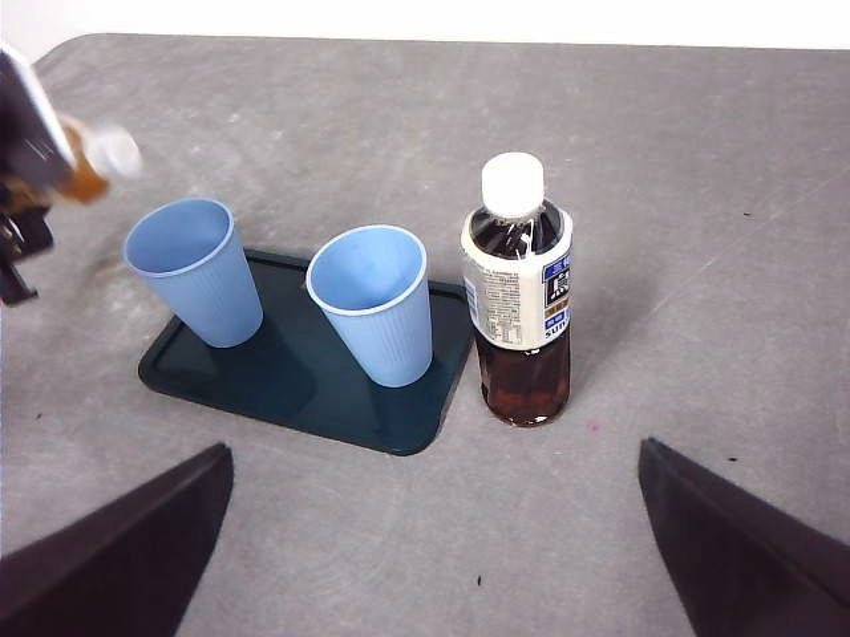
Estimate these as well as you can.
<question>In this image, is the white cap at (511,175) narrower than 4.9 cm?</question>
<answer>Yes</answer>
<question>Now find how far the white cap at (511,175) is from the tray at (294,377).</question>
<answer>26.9 cm</answer>
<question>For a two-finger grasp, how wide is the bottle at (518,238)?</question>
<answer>5.7 cm</answer>
